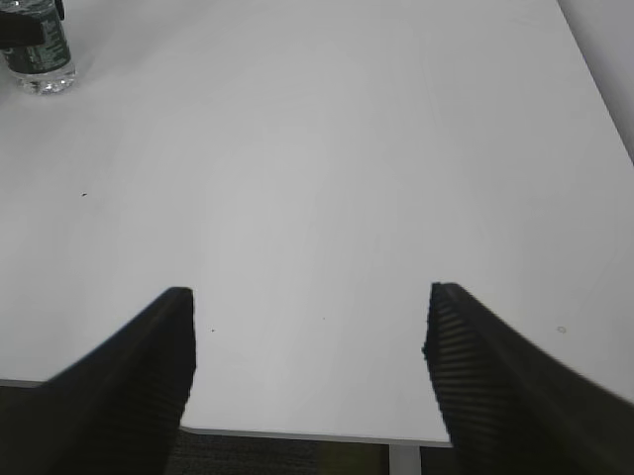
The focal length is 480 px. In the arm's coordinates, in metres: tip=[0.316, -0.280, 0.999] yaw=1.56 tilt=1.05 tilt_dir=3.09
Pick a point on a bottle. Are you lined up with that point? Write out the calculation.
Bottle: pixel (39, 50)
Going straight down, the gripper lands: below the picture
Offset right in the picture ≈ -0.233 m
Offset up in the picture ≈ 0.340 m
Picture right, in the arm's axes = (cos(yaw), sin(yaw)) = (cos(1.56), sin(1.56)) = (0.011, 1.000)
Picture up, in the arm's axes = (-sin(yaw), cos(yaw)) = (-1.000, 0.011)
Move = offset right × picture right + offset up × picture up = -0.233 × (0.011, 1.000) + 0.340 × (-1.000, 0.011) = (-0.343, -0.229) m
New position = tip + move = (0.316, -0.280) + (-0.343, -0.229) = (-0.027, -0.509) m
Distance to move = √((-0.343)² + (-0.229)²) = 0.412 m
Lined up (within 0.02 m)? 0.412 ≥ 0.02, so no
